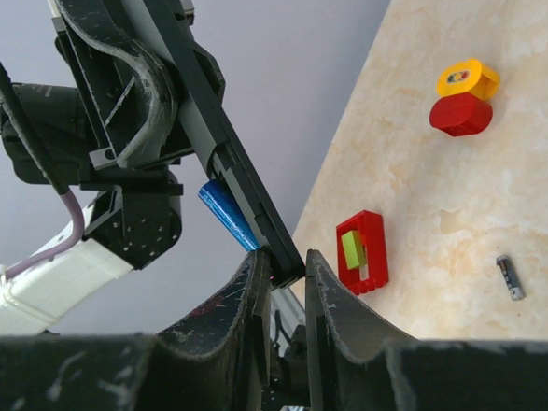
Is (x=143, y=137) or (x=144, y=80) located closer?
(x=144, y=80)

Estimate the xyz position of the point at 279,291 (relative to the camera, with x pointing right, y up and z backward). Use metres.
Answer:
(0.012, -0.159, -0.750)

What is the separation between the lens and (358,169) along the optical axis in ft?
2.064

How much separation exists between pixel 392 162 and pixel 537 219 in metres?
0.230

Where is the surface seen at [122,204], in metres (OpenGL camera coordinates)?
(-0.115, 0.001, -0.316)

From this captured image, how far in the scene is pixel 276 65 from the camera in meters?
0.710

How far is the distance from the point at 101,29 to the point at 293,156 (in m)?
0.590

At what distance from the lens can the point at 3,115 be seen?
274 millimetres

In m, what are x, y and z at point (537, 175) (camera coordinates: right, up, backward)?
(0.249, 0.029, -0.364)

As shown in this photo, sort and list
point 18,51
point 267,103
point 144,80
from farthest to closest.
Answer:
1. point 267,103
2. point 18,51
3. point 144,80

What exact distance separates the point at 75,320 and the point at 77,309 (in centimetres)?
2.3

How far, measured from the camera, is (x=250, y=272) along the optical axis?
0.115 m

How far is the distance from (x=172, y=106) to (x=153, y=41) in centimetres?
3.0

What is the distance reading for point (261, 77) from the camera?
2.327ft

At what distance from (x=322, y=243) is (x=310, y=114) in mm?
250

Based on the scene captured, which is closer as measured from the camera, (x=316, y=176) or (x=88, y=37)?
(x=88, y=37)

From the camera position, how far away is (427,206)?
0.480 m

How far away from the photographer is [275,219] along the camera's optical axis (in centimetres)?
14.7

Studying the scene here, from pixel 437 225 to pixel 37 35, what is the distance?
0.605 metres

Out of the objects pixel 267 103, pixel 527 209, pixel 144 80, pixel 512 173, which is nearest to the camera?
pixel 144 80

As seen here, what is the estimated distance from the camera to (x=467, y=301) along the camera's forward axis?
0.398 meters

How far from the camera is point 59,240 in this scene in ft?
1.194

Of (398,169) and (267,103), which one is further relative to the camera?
(267,103)
